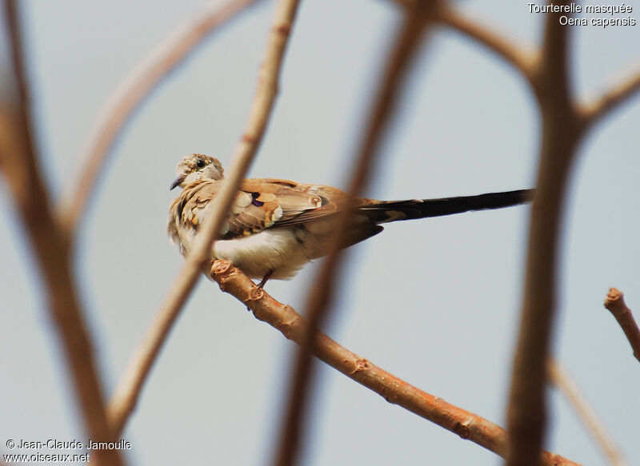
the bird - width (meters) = 0.053
